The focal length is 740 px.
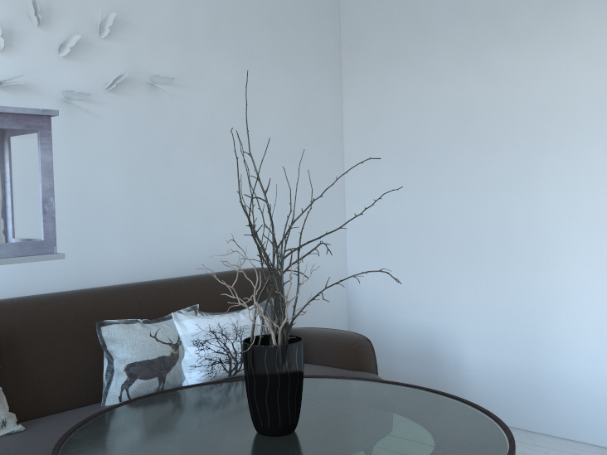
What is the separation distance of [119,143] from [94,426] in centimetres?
141

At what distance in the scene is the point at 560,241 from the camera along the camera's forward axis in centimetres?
347

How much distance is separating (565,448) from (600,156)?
1.33m

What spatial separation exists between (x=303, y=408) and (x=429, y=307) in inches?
69.1

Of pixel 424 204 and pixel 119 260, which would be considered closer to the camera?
pixel 119 260

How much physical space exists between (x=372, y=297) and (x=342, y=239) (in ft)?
1.26

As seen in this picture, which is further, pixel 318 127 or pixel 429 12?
pixel 318 127

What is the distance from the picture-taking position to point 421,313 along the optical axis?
13.2 feet

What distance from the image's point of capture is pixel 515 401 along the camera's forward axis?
3.68m

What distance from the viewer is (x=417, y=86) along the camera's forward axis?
3968 millimetres

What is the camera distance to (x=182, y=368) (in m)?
2.85

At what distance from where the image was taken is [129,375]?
2.71m

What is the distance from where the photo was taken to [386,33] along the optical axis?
4090 millimetres

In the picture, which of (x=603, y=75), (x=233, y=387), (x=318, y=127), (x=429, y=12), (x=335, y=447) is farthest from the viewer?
(x=318, y=127)

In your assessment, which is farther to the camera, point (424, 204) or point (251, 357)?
point (424, 204)

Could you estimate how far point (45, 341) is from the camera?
2.70 m

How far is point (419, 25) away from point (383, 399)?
88.6 inches

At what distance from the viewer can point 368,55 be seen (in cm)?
418

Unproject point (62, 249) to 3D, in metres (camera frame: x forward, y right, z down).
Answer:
(3.04, -1.00, 0.09)

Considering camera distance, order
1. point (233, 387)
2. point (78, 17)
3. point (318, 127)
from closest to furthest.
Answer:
1. point (233, 387)
2. point (78, 17)
3. point (318, 127)

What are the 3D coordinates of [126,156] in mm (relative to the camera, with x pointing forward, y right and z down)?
(3258, -790, -318)

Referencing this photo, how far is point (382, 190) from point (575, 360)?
136cm

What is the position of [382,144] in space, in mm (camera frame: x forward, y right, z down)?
(4145, 445, -466)
